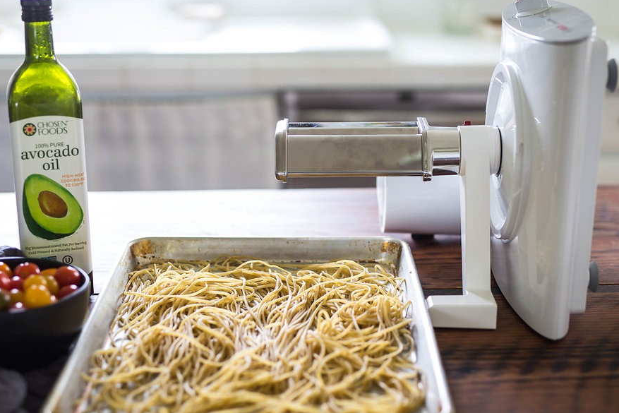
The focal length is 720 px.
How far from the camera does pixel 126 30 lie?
2524 mm

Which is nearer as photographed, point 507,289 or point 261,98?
point 507,289

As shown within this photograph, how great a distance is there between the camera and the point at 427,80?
200cm

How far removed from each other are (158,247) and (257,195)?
1.17ft

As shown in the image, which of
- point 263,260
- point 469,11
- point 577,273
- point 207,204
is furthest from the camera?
point 469,11

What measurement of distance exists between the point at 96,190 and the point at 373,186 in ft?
2.68

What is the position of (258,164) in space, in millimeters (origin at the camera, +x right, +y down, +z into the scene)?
(-147, -120, 2090)

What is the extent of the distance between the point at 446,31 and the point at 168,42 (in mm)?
958

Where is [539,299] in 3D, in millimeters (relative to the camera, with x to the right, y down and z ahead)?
(267, 108, 831)

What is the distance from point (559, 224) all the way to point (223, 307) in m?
0.40

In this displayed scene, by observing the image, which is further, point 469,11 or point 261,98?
point 469,11

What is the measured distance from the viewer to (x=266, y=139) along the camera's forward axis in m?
2.05

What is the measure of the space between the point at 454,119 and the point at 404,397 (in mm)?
1456

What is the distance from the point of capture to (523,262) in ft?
2.85

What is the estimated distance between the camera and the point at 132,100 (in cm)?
200

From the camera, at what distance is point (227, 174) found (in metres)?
2.11

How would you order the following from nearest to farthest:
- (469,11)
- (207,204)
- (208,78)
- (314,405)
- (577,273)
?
(314,405) → (577,273) → (207,204) → (208,78) → (469,11)

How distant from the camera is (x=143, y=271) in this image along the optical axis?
37.5 inches

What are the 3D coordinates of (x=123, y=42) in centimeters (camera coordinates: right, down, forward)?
(-62, -55, 243)

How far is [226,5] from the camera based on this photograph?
2582 millimetres

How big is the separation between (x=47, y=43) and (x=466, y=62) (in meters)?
1.39

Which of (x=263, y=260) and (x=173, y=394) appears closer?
(x=173, y=394)

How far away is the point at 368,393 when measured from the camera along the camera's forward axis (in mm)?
702
